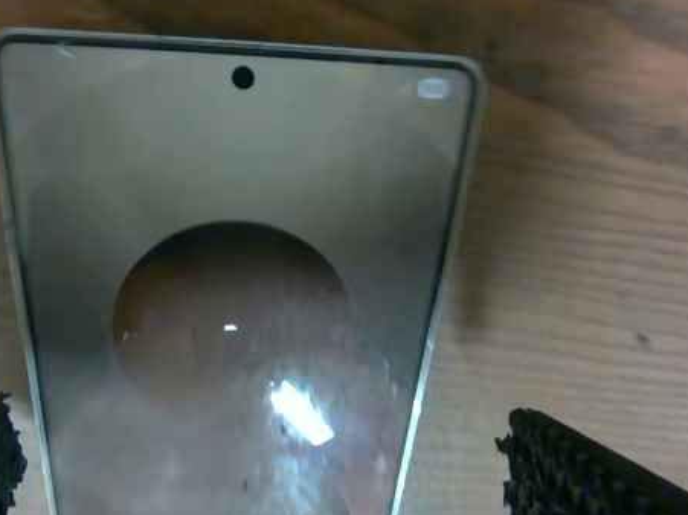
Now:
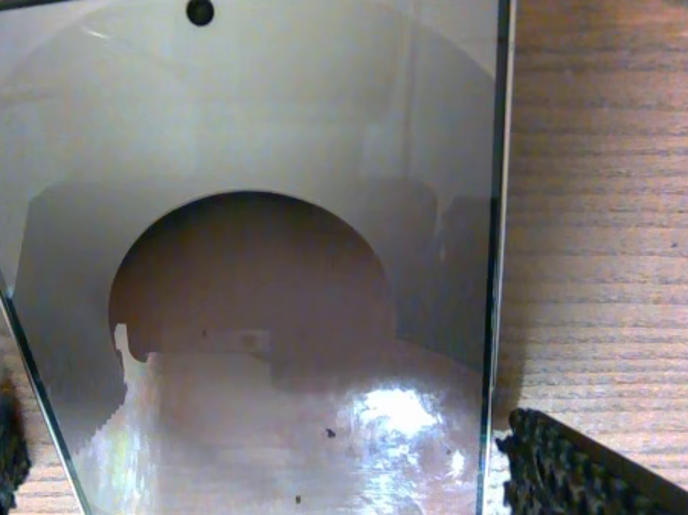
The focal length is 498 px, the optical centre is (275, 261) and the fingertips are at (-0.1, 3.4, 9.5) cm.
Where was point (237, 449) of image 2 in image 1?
[201, 436]
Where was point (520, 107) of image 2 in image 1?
[471, 190]
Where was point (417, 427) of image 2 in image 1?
[352, 433]
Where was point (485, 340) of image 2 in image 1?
[417, 367]
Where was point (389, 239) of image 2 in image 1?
[357, 277]
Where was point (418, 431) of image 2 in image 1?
[353, 437]
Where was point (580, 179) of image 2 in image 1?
[504, 249]
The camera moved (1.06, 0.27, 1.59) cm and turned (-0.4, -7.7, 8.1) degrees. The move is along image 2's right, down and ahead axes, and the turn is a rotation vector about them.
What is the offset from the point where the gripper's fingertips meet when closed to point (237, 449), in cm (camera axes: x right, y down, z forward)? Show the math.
Same point in image 1: (201, 436)
Lens distortion: small
With the camera's turn undone = (201, 436) rotated by (0.4, 7.7, -8.1) degrees = (293, 435)
Parallax in x = 293 - 237 = 56 px
Pixels from centre = 293 - 275 = 18 px
Depth = (focal length × move right - pixels from centre × move ahead) / parallax = (498 × 1.06 - 18 × 1.59) / 56 = (527.88 - 28.62) / 56 = 499.26 / 56 = 8.9 cm
Right of the camera = (x - centre x) × depth / focal length = (237 - 275) × 8.9 / 498 = -0.7 cm
Down from the camera = (y - centre y) × depth / focal length = (449 - 261) × 8.9 / 498 = 3.4 cm
From the fingertips = (right, down, depth) - fingertips = (-0.7, 3.4, 8.9) - (-0.1, 3.4, 9.5) = (-0.6, 0.0, -0.6) cm
Is that point where the fingertips would close? yes
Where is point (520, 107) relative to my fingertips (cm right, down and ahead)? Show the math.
Same point in image 1: (471, 190)
Lens distortion: small
With the camera's turn undone = (471, 190) rotated by (0.4, 7.7, -8.1) degrees = (540, 148)
Parallax in y = 148 - 107 = 41 px
Pixels from centre = 148 - 261 = -113 px
Depth = (focal length × move down - pixels from centre × move ahead) / parallax = (498 × 0.27 - (-113) × 1.59) / 41 = (134.46 - (-179.67)) / 41 = 314.13 / 41 = 7.7 cm
Right of the camera = (x - centre x) × depth / focal length = (520 - 275) × 7.7 / 498 = 3.8 cm
Down from the camera = (y - centre y) × depth / focal length = (107 - 261) × 7.7 / 498 = -2.4 cm
From the fingertips = (right, down, depth) - fingertips = (3.8, -2.4, 7.7) - (-0.1, 3.4, 9.5) = (3.9, -5.8, -1.8) cm
Is that point where the fingertips would close? no
